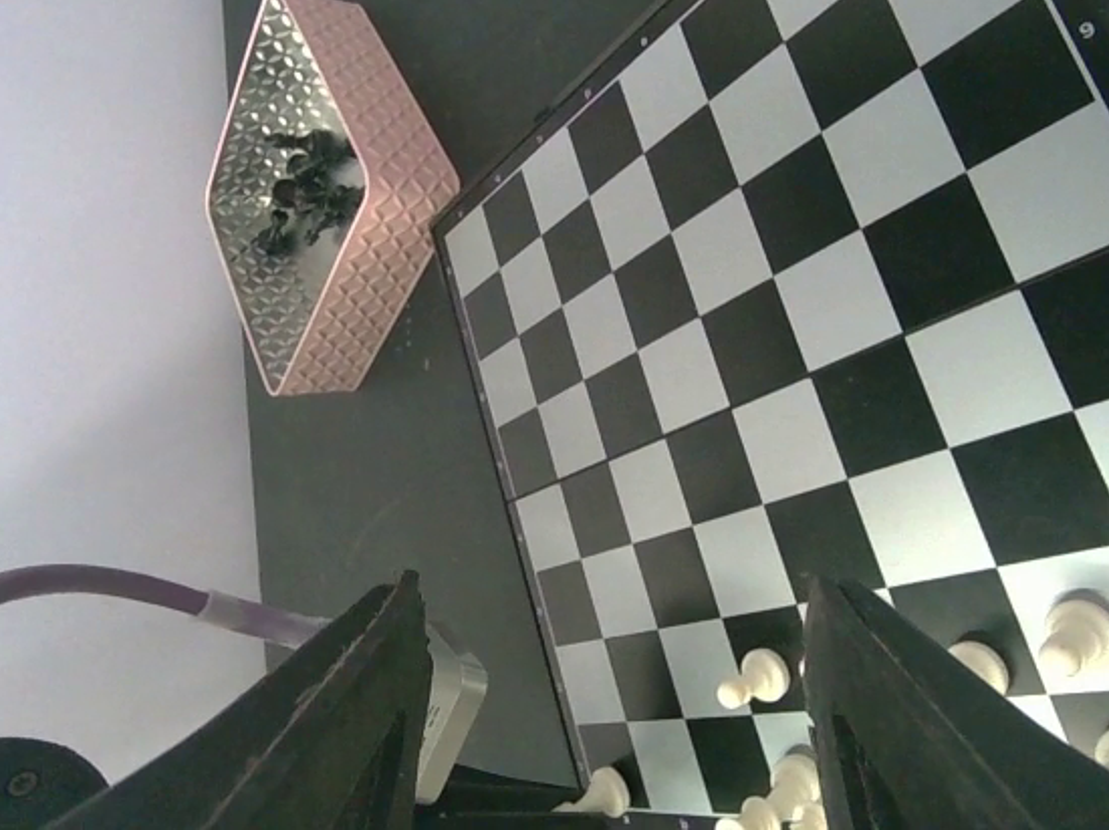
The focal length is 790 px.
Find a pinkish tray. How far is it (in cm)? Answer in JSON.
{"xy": [321, 307], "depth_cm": 40.4}
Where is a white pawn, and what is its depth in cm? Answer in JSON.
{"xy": [765, 673], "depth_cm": 24.3}
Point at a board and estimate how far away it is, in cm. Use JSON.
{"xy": [853, 281], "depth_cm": 22.4}
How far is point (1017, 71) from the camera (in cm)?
19.1
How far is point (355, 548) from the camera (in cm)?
49.4
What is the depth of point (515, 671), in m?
0.375
